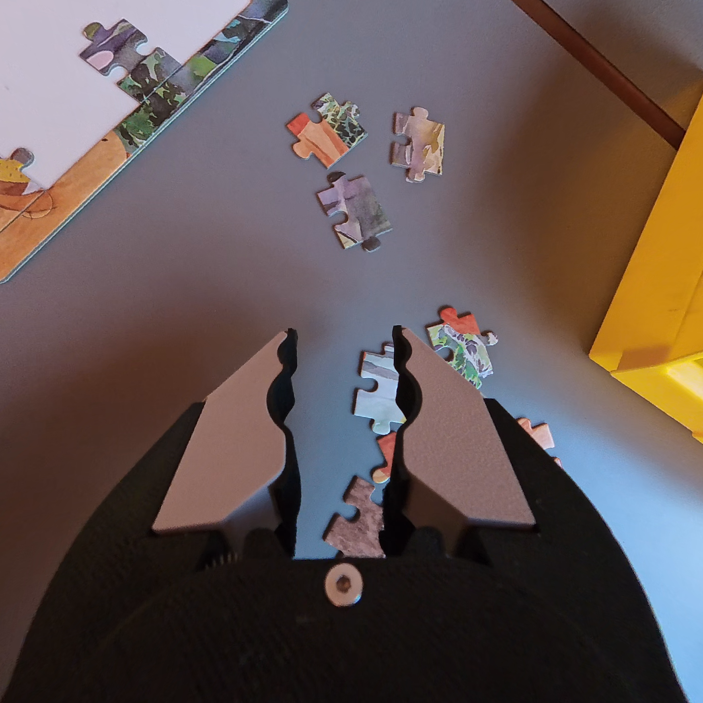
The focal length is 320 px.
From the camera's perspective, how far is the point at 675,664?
0.604 feet

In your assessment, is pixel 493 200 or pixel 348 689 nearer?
pixel 348 689

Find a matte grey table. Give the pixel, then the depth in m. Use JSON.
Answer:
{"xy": [172, 328], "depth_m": 0.156}

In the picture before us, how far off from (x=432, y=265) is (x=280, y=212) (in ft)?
0.294

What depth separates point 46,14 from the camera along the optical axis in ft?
0.538

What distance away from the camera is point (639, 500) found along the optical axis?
0.640 feet

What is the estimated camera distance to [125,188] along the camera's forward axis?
6.37 inches

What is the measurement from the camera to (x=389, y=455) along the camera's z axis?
0.168 meters

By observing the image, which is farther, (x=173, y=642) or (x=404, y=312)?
(x=404, y=312)

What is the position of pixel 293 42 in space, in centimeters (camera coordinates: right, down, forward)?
(-3.4, -17.8, 19.1)

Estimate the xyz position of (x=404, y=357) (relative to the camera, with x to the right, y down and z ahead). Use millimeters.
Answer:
(19, 2, 117)

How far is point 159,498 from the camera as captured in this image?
66mm

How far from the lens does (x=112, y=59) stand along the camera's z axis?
0.546 ft

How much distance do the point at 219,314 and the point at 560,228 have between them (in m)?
0.214

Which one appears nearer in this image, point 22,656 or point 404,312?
point 22,656

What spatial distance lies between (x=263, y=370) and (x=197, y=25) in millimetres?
204

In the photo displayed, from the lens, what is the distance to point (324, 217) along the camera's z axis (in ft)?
0.590

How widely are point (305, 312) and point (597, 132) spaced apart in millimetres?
240
